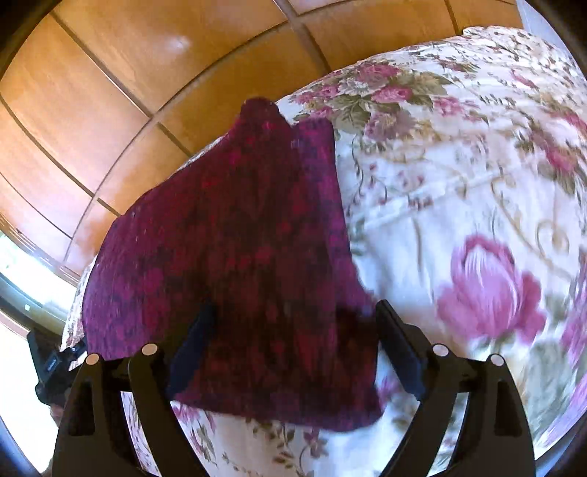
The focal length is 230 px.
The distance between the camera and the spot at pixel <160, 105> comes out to 377 millimetres.
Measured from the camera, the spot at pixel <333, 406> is 84 millimetres away.
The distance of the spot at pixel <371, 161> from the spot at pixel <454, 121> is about 100 millimetres.
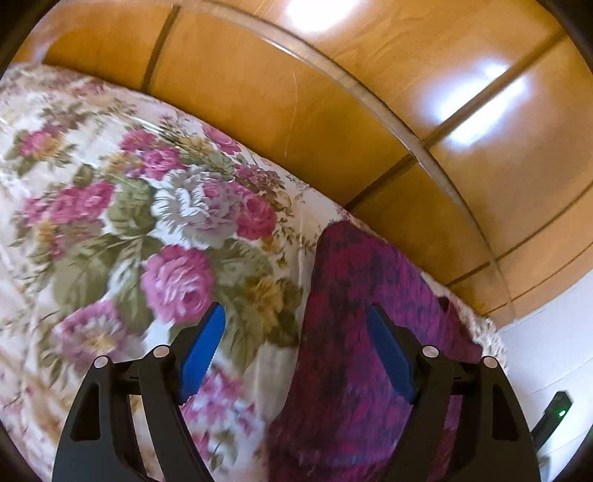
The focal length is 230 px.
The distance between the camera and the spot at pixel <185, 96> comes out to 241 millimetres.
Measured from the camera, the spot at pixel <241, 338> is 145 millimetres away.
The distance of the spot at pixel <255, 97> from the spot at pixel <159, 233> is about 215 millimetres.
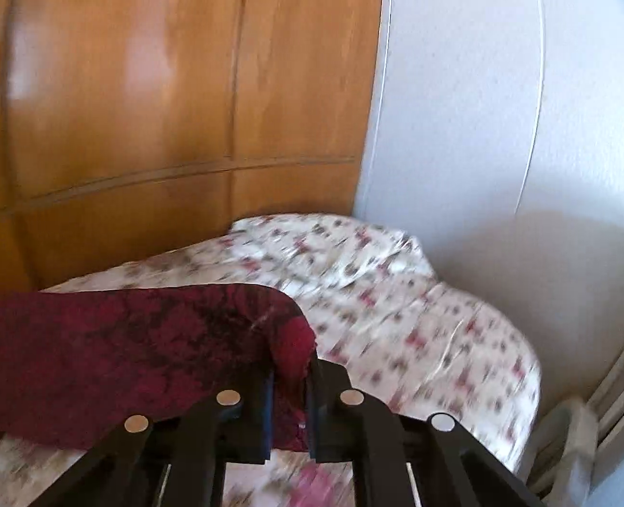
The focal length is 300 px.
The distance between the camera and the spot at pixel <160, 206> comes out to 442 millimetres.
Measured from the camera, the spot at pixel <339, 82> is 567 millimetres away.
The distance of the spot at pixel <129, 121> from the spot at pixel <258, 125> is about 230 millimetres.
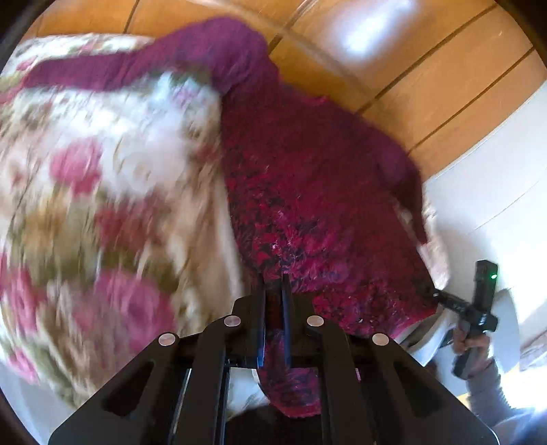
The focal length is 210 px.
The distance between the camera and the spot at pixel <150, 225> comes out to 141 millimetres.
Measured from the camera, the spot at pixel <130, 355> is 92 millimetres away.
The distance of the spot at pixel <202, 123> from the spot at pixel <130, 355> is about 253 millimetres.
